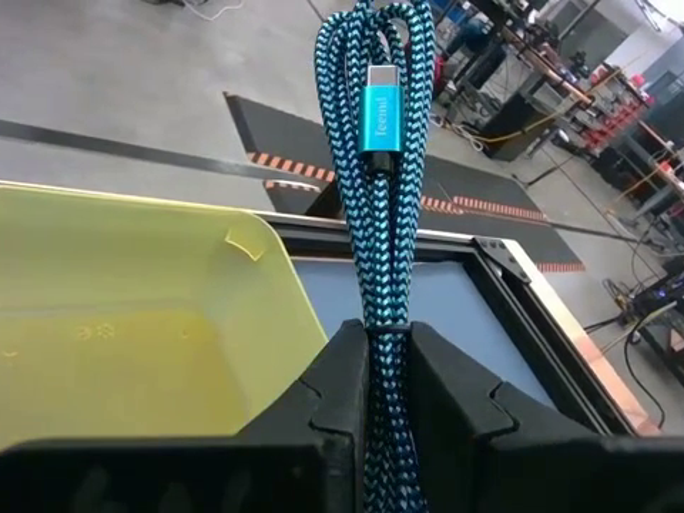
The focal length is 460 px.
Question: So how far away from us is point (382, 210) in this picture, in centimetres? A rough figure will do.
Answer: 11 centimetres.

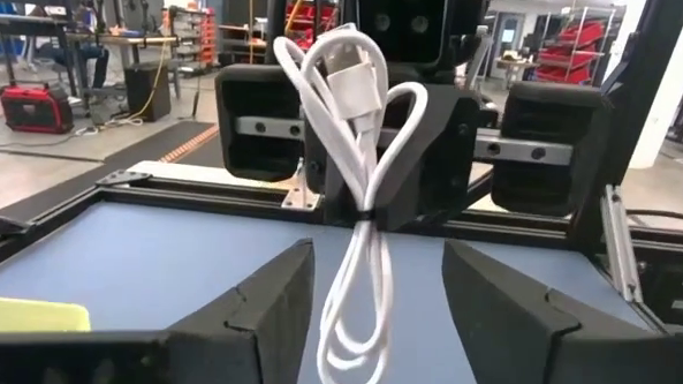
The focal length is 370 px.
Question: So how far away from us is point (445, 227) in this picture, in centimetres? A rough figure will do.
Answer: 54 centimetres.

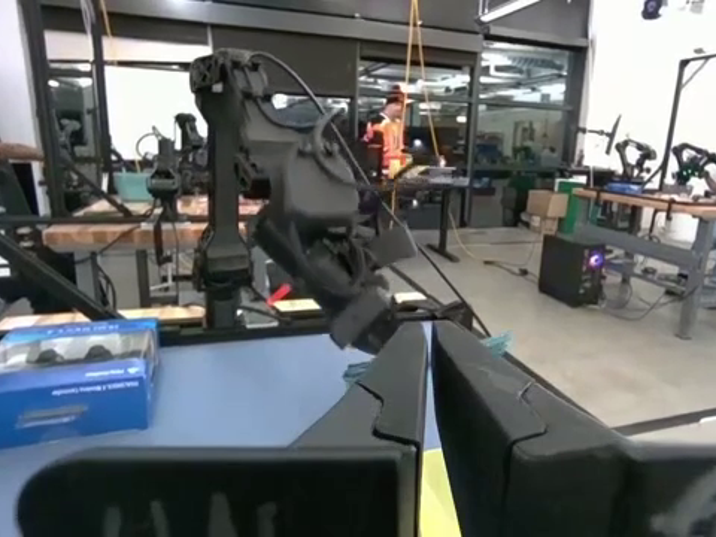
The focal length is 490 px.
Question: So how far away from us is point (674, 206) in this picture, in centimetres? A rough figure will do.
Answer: 271 centimetres.

